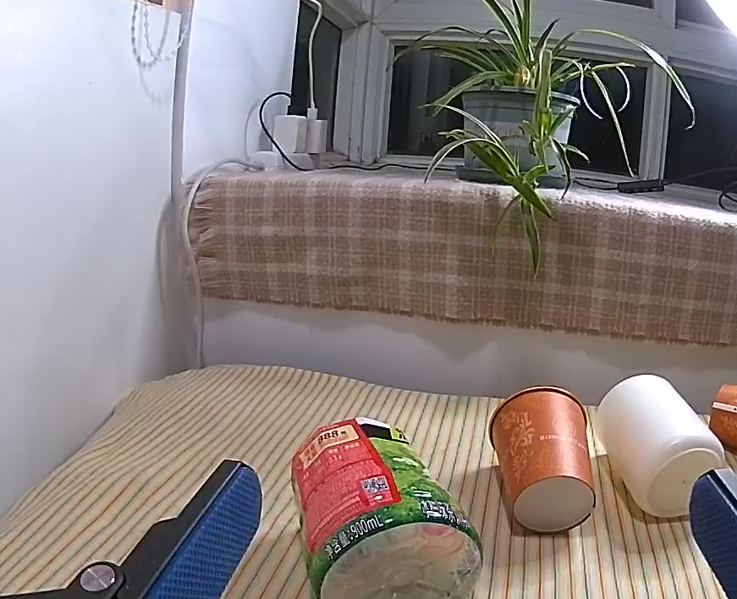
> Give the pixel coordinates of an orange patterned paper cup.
[543, 460]
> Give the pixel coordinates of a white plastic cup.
[657, 443]
